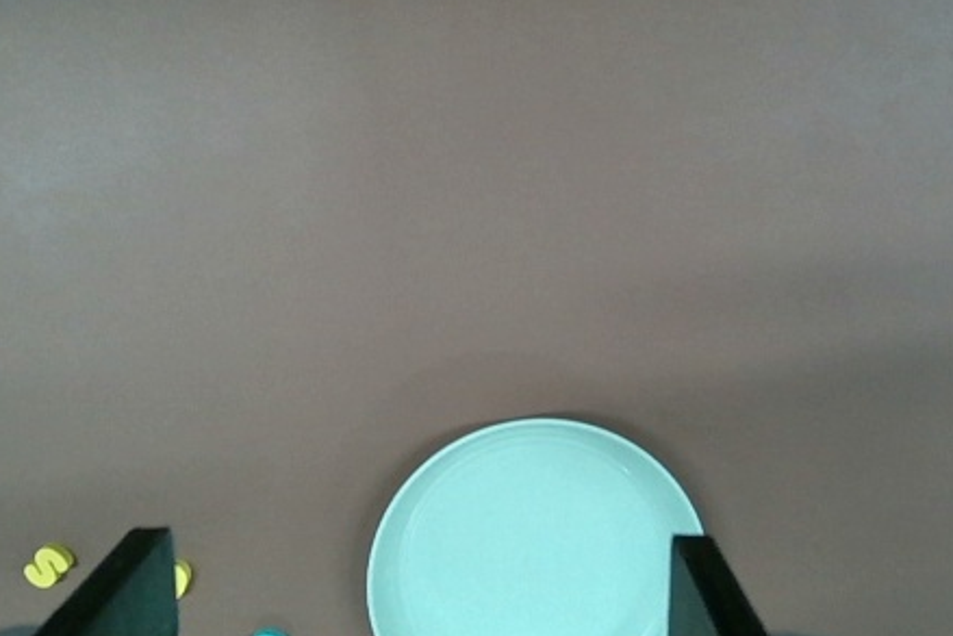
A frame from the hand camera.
> I need to line up with the blue plate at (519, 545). How far sideways? A rough figure will do. Answer in a sentence.
The TCP must translate sideways to align with the blue plate, by 3 cm to the right.
> What is the forward (approach-axis) distance from the jaw tips to the blue plate? A rough figure will do. Answer in a sentence.
Moving straight along its axis, the tool tip reaches the level of the blue plate after 32 cm.
